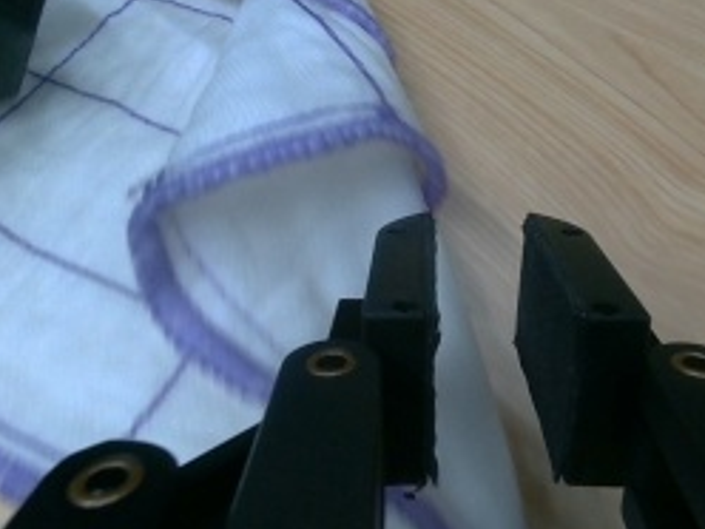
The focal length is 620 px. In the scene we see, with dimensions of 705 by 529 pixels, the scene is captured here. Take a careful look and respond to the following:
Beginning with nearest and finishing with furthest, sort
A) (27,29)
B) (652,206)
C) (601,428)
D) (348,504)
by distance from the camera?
1. (348,504)
2. (601,428)
3. (652,206)
4. (27,29)

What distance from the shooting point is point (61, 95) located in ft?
0.645

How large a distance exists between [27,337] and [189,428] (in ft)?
0.162

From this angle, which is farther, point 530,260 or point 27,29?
point 27,29

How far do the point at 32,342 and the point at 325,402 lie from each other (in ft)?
0.366

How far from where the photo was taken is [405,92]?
0.176m

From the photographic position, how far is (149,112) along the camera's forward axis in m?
0.187

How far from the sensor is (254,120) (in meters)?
0.142

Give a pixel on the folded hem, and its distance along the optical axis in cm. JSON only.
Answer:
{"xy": [285, 143], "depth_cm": 13.0}

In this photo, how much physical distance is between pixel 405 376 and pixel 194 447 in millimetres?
67

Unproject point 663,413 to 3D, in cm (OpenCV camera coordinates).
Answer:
(3.3, 1.6, 6.2)

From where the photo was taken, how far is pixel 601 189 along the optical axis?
0.149 meters

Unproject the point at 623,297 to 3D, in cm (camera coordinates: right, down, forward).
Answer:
(3.3, 0.4, 7.3)

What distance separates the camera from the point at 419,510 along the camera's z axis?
0.295 ft

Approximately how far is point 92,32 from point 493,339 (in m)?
0.169

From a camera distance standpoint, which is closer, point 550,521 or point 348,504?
point 348,504

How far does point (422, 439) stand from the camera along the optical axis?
0.076 m

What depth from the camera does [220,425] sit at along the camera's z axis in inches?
5.02
